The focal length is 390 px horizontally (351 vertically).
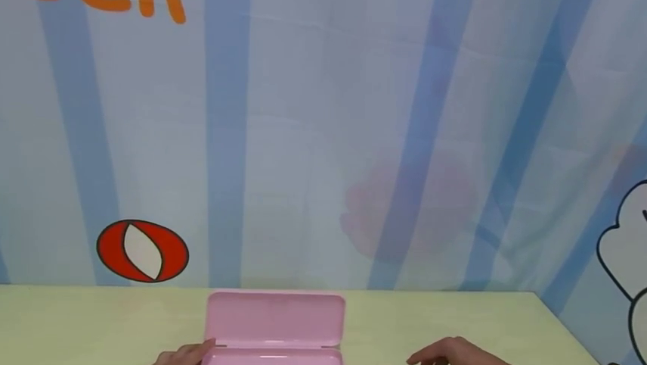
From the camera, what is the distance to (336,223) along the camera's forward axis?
0.650 metres

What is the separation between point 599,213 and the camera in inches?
25.10

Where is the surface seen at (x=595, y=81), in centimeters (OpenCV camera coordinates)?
(40.5, -16.5, 58.9)

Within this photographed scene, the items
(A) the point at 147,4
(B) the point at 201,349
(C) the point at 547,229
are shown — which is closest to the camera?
(A) the point at 147,4

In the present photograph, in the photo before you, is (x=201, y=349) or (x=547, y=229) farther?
(x=547, y=229)

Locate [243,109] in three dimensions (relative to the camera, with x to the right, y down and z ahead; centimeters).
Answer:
(-10.9, -11.0, 53.9)

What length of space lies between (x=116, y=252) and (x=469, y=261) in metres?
0.623

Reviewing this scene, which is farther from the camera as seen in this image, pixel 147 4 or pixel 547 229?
pixel 547 229

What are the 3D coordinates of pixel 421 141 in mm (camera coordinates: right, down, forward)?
(147, -68, 592)

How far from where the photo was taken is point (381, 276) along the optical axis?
717mm

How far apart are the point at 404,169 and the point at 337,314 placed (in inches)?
10.47

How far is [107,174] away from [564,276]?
78.6 centimetres

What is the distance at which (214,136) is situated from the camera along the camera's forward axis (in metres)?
0.551

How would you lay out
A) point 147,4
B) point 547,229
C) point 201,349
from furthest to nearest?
point 547,229, point 201,349, point 147,4

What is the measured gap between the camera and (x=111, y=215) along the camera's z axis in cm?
59.8

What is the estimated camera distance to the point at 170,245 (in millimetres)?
628

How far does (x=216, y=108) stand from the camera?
53.2cm

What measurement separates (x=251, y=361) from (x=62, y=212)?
0.372m

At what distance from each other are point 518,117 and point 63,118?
65.4 cm

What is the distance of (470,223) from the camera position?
698mm

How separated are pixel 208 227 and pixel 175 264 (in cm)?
9.7

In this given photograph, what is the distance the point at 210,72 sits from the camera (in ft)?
1.676
